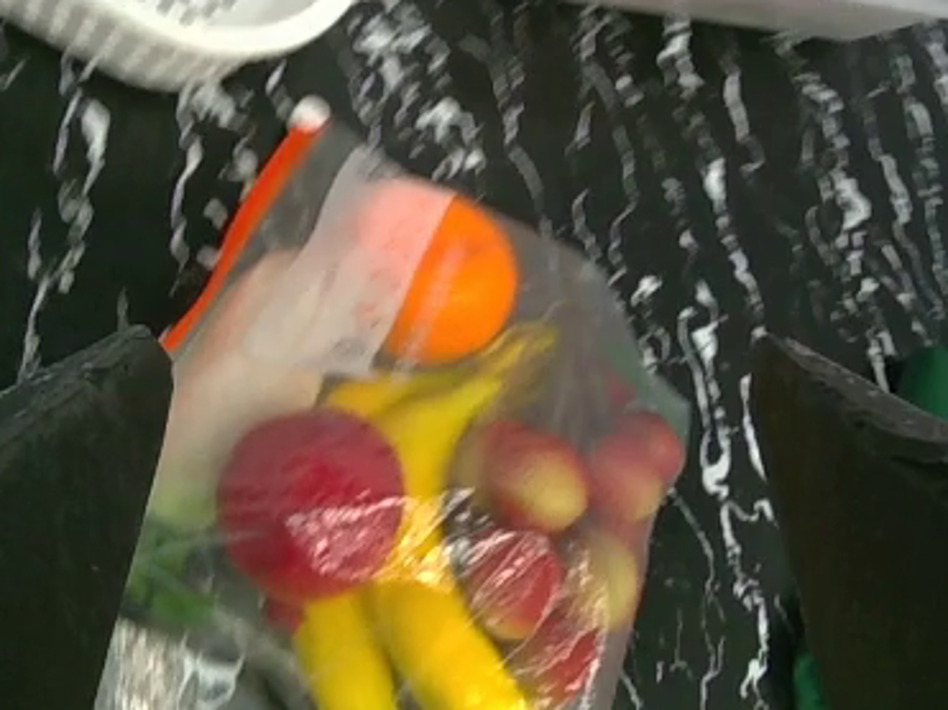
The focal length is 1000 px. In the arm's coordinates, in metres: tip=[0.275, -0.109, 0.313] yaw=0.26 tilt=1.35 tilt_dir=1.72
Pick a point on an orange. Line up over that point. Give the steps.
Orange: at (463, 284)
Where the gripper would land: (109, 565)
Error right in the image ≈ 0.109 m
Error up in the image ≈ 0.109 m
Image right, in the arm's axes = (cos(yaw), sin(yaw)) = (cos(0.26), sin(0.26)) = (0.966, 0.257)
Image up, in the arm's axes = (-sin(yaw), cos(yaw)) = (-0.257, 0.966)
Move = error right × image right + error up × image up = 0.109 × (0.966, 0.257) + 0.109 × (-0.257, 0.966) = (0.077, 0.133) m
Goal = tip + move = (0.275, -0.109) + (0.077, 0.133) = (0.352, 0.024) m
Distance to move = √(0.077² + 0.133²) = 0.154 m
Already lined up (within 0.02 m)? 0.154 ≥ 0.02, so no
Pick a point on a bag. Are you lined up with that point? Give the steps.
Bag: at (425, 450)
Where the gripper would land: (109, 565)
Error right in the image ≈ 0.093 m
Error up in the image ≈ 0.038 m
Image right, in the arm's axes = (cos(yaw), sin(yaw)) = (cos(0.26), sin(0.26)) = (0.966, 0.257)
Image up, in the arm's axes = (-sin(yaw), cos(yaw)) = (-0.257, 0.966)
Move = error right × image right + error up × image up = 0.093 × (0.966, 0.257) + 0.038 × (-0.257, 0.966) = (0.080, 0.061) m
Goal = tip + move = (0.275, -0.109) + (0.080, 0.061) = (0.355, -0.048) m
Distance to move = √(0.080² + 0.061²) = 0.101 m
Lined up (within 0.02 m)? 0.101 ≥ 0.02, so no
